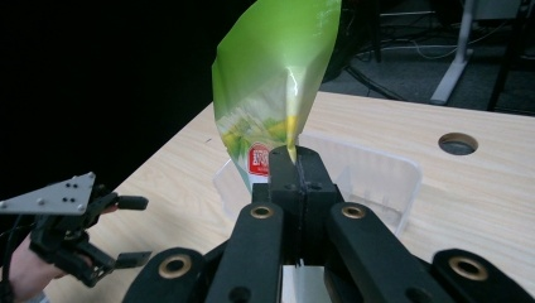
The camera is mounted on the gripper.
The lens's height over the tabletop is 340mm.
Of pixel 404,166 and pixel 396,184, pixel 404,166 is higher.
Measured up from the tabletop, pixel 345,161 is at 62mm.
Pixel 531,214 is 0mm above the tabletop.
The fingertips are 260mm off the tabletop.
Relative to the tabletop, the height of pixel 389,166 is 76mm.
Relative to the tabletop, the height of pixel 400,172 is 71mm.
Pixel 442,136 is 0mm above the tabletop.
